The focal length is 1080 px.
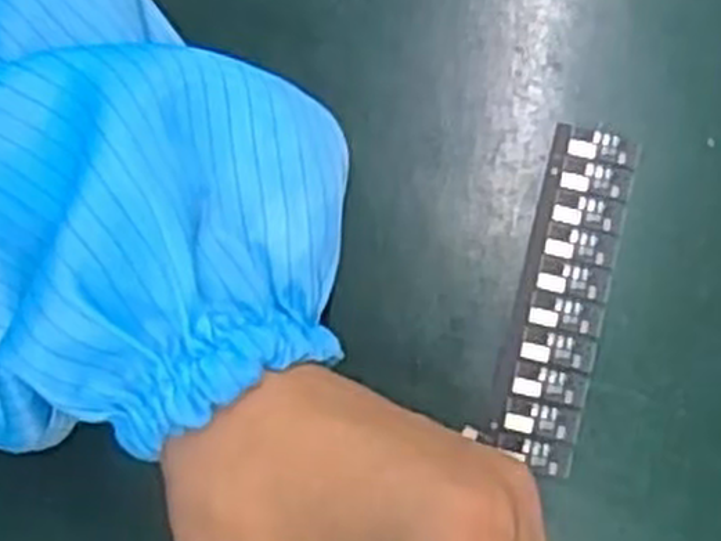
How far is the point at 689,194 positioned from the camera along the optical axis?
310mm

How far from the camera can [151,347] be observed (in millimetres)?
240

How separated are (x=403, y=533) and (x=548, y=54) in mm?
159

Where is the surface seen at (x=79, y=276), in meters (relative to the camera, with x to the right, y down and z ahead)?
(-0.059, 0.001, 0.234)

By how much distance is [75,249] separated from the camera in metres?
0.234

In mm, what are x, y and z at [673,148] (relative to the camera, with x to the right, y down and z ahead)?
(92, -36, 313)

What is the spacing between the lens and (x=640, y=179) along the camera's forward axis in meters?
0.311

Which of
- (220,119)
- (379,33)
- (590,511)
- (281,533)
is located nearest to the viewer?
(281,533)

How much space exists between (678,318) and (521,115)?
7.5 centimetres

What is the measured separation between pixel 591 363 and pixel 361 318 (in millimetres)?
66

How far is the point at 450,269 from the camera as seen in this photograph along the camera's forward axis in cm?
30.9

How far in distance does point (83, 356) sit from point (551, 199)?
14.1 cm

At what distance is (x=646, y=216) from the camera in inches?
12.14

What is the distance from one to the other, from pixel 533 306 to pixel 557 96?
63 mm

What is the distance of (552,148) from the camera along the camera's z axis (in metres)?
0.313

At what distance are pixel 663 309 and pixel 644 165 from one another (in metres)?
0.043

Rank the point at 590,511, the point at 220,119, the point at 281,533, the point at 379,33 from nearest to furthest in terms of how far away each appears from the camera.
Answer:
1. the point at 281,533
2. the point at 220,119
3. the point at 590,511
4. the point at 379,33

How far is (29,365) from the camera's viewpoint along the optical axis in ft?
0.779

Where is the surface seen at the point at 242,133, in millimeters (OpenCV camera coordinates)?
(-28, -33, 266)

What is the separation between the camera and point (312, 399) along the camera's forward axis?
245 mm

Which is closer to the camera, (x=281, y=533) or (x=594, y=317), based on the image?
(x=281, y=533)
